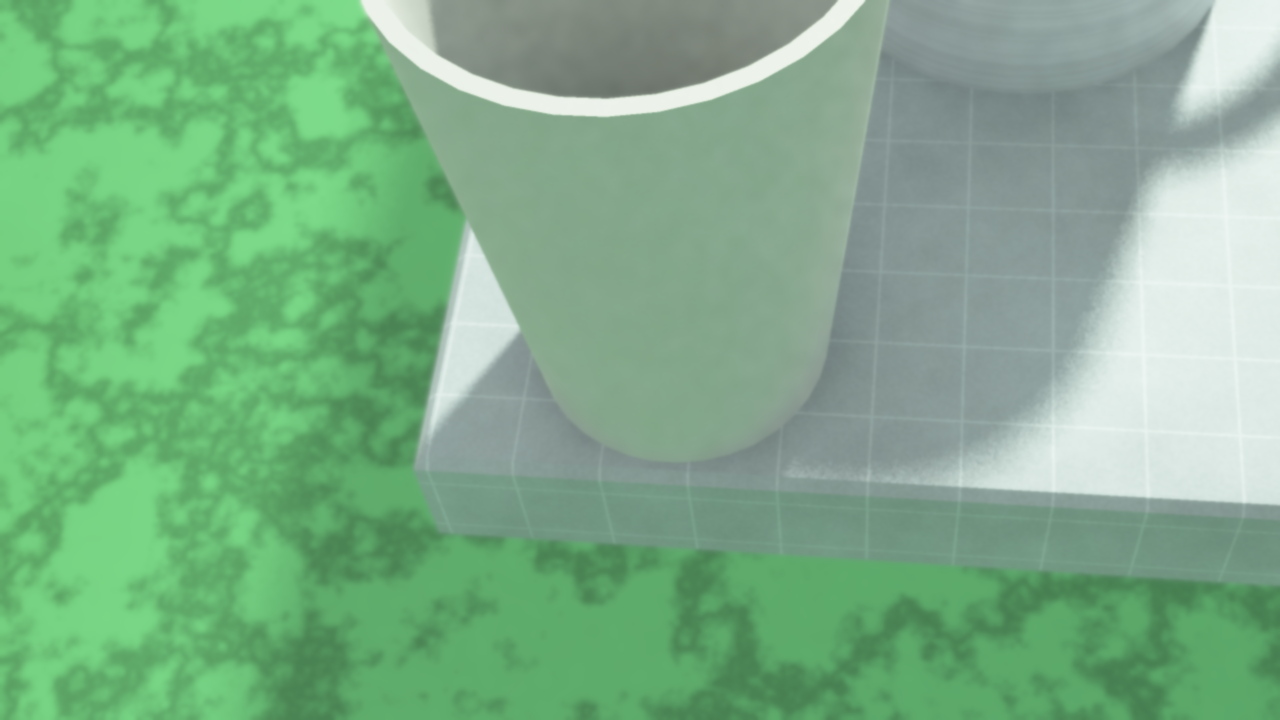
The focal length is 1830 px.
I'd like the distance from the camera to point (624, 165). 24.9 cm.
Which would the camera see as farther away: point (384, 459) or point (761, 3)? Point (384, 459).
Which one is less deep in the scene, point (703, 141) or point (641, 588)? Point (703, 141).
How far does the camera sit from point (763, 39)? 32.0 cm.
